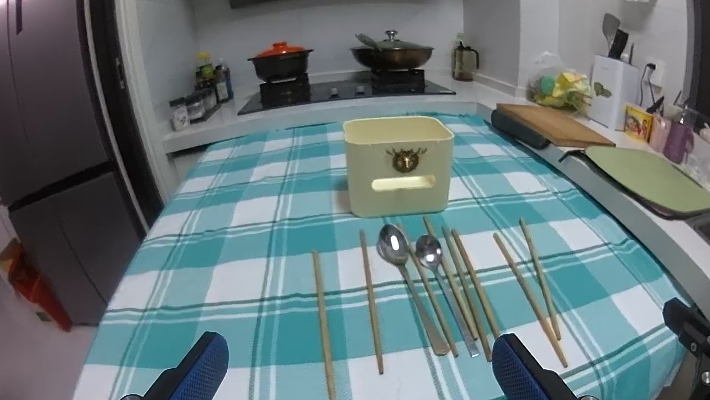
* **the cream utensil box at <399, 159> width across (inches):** 6
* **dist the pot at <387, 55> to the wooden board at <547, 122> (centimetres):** 59
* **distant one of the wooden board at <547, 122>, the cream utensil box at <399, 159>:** wooden board
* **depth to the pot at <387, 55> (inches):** 37
